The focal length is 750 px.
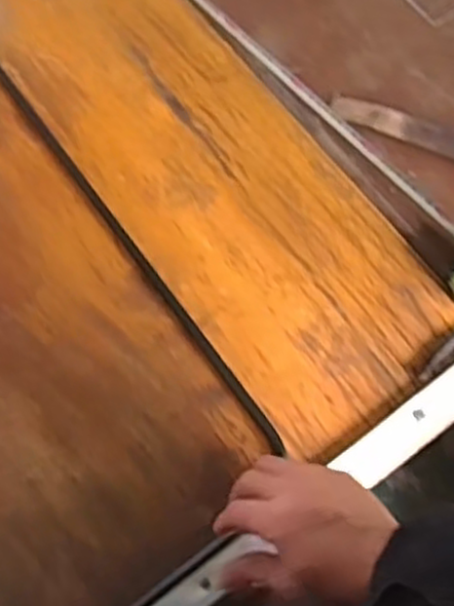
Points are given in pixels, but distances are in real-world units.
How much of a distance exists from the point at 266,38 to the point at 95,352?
0.389 meters

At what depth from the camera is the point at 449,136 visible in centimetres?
80.1

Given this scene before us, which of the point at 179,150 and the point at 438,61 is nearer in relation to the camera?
the point at 179,150

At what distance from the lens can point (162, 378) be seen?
68.9 cm

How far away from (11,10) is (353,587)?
65.1 centimetres

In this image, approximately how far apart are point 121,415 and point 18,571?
0.159 metres

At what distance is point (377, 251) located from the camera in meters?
0.761

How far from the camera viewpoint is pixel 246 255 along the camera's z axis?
2.424ft

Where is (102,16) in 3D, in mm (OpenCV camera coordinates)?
(-135, -308, 796)

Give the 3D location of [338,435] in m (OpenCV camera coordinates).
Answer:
(0.097, 0.119, 0.698)

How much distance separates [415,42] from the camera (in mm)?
845

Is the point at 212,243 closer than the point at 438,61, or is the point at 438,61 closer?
the point at 212,243

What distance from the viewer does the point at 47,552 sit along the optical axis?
62.7 cm

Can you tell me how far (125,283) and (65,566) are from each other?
0.262 m

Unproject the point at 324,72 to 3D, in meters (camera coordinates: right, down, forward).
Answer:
(0.099, -0.243, 0.817)

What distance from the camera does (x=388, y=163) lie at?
2.570ft

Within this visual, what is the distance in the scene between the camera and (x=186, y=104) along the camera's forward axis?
0.783m

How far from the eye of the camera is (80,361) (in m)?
0.683

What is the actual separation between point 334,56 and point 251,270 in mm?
262

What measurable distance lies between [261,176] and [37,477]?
36.5 cm
